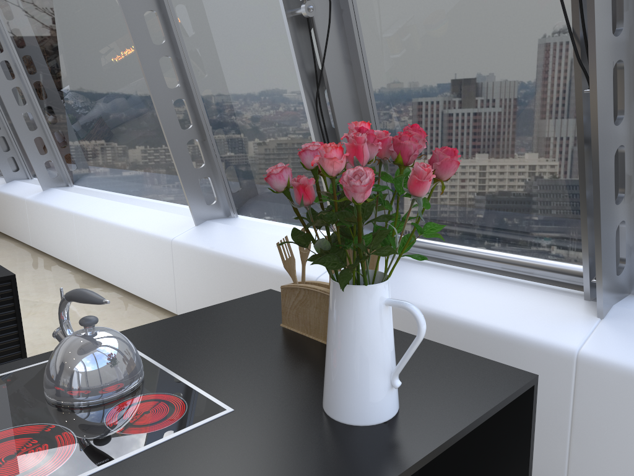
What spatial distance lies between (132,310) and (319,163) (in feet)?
12.6

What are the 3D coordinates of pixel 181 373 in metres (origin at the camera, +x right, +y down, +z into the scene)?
(-0.33, 0.33, 1.35)

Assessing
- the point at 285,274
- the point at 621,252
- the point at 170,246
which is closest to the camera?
the point at 621,252

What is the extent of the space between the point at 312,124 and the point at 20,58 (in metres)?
4.91

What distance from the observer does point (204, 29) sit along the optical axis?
139 inches

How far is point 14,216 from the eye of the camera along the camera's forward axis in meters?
6.96

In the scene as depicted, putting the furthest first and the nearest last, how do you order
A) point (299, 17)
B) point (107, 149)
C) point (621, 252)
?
point (107, 149) > point (299, 17) > point (621, 252)

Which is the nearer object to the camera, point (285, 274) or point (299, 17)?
point (299, 17)

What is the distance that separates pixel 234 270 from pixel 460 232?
4.74 ft

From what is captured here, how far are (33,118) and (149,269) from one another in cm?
360

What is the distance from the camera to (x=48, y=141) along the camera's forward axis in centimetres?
656

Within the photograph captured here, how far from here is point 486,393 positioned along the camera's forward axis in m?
1.21

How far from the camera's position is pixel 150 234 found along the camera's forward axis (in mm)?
4257

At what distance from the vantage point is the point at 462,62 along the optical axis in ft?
7.71

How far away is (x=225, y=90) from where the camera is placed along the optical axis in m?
3.64

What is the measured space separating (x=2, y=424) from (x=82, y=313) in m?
3.48

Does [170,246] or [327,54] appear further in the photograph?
[170,246]

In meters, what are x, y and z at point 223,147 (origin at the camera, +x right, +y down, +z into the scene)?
(-0.67, -0.65, 3.96)

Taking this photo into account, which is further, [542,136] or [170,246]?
[170,246]

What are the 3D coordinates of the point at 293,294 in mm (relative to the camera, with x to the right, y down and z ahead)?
(-67, 162, 1585)

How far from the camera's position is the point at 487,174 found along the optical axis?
2505 mm

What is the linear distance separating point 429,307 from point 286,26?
1.44 metres

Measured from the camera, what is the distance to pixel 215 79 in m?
3.67
